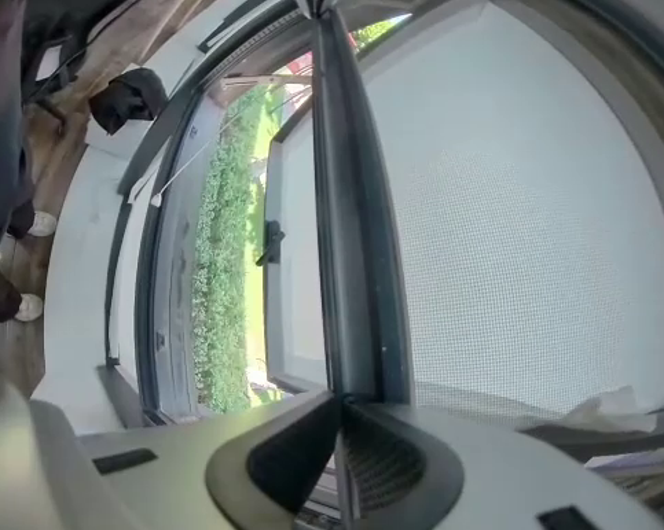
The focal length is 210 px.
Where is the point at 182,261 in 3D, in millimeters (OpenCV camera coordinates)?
(-325, -14, 401)

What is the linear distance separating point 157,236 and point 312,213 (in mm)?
343

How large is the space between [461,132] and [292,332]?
54.3cm

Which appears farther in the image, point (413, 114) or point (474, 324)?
point (413, 114)

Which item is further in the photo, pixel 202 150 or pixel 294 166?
pixel 294 166

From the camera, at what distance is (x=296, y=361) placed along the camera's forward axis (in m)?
0.480

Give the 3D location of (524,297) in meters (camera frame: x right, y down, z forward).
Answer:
(0.228, 0.032, 0.190)

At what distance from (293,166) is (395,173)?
0.375 meters

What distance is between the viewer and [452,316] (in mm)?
249

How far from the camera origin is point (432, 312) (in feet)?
0.889

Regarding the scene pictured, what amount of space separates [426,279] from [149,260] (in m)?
0.500

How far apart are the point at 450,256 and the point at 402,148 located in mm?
217

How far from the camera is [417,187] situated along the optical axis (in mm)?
319

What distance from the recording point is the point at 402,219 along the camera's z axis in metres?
0.330

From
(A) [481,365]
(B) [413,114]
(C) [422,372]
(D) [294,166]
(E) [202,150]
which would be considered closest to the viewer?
(A) [481,365]

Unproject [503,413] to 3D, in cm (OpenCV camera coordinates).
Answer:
(20.6, 17.2, 16.5)

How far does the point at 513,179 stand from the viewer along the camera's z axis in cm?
21.5

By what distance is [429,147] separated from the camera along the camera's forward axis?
1.018 feet

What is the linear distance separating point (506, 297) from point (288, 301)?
0.468 meters

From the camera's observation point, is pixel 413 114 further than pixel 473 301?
Yes

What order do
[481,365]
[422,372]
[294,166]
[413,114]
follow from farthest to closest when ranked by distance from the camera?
1. [294,166]
2. [413,114]
3. [422,372]
4. [481,365]

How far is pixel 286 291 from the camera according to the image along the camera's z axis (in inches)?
21.39

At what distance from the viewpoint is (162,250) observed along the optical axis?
0.359 m
